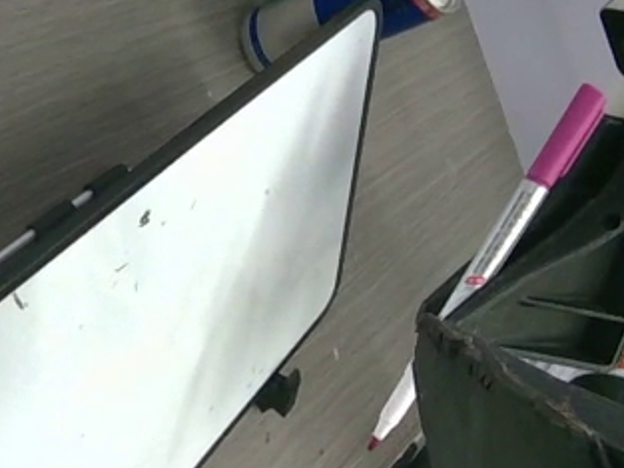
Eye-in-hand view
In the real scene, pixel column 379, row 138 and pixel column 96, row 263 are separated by 0.407 meters, point to point.
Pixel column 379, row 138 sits 0.622 meters from the camera.
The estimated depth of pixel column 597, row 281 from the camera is 0.344 meters.
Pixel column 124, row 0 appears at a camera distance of 0.446 meters.
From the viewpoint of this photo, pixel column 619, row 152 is 0.349 meters away.
